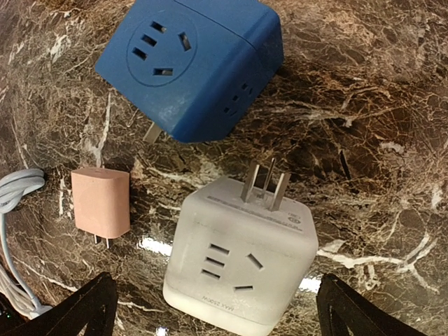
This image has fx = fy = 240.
What is the distance between the camera and the small pink rectangular charger at (102, 201)?
a) 7.9 cm
b) 14.0 cm
c) 4.4 cm
Answer: b
In terms of depth, which comes first from the camera: the blue cube-shaped socket adapter at (189, 66) or pixel (160, 235)?
a) pixel (160, 235)
b) the blue cube-shaped socket adapter at (189, 66)
Answer: b
Which is nearer to us in this shot, pixel (19, 179) or pixel (166, 36)?
a) pixel (166, 36)
b) pixel (19, 179)
Answer: a
What's the depth of the white cube-shaped socket adapter at (242, 255) in this frame?
a) 5.7 cm
b) 18.4 cm
c) 8.4 cm
d) 12.5 cm
Answer: c
Taking depth into account, what's the distance between the white cube-shaped socket adapter at (242, 255) and the blue cube-shaped socket adapter at (189, 66)?
a) 1.5 cm
b) 3.2 cm
c) 15.5 cm
d) 7.0 cm
Answer: d
If you measured straight from the small pink rectangular charger at (102, 201) to pixel (190, 267) with a ruler, what would you get?
a) 3.9 cm
b) 0.9 cm
c) 8.2 cm
d) 1.8 cm
Answer: c
